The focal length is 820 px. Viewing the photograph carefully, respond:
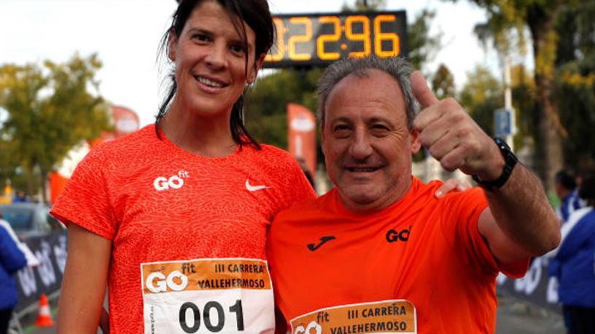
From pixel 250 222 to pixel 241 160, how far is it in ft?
0.71

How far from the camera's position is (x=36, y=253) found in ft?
37.5

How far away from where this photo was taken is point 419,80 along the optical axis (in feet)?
6.33

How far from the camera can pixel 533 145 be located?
99.7 ft

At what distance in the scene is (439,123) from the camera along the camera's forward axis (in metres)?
1.76

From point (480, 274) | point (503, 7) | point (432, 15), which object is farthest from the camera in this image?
point (432, 15)

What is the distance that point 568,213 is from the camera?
9191 mm

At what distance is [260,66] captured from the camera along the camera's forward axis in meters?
2.67

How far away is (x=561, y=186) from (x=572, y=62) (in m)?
16.2

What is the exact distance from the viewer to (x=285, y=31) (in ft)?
22.8

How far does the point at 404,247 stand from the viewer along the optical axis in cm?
234

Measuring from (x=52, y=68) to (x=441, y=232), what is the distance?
30976 millimetres

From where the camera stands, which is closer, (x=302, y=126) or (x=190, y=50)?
(x=190, y=50)

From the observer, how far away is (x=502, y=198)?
74.1 inches

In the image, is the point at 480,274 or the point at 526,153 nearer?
the point at 480,274

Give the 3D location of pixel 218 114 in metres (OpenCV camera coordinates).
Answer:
(-0.24, -0.16, 2.54)

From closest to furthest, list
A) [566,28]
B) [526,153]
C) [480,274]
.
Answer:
1. [480,274]
2. [566,28]
3. [526,153]

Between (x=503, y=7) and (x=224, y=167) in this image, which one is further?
(x=503, y=7)

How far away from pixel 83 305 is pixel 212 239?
405mm

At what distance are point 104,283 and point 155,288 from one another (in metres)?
0.15

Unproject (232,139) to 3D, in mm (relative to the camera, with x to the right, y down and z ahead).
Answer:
(-209, -87, 2645)

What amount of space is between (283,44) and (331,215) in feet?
15.1

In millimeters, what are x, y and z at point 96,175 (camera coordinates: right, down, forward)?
(-577, 25, 2363)
